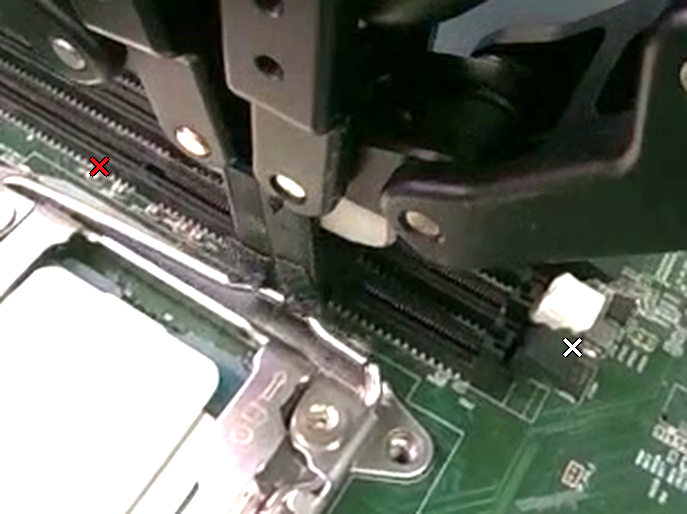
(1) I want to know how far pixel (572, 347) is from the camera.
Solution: 13.6cm
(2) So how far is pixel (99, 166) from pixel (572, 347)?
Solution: 9.3cm
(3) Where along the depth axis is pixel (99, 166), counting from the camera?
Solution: 16.9cm
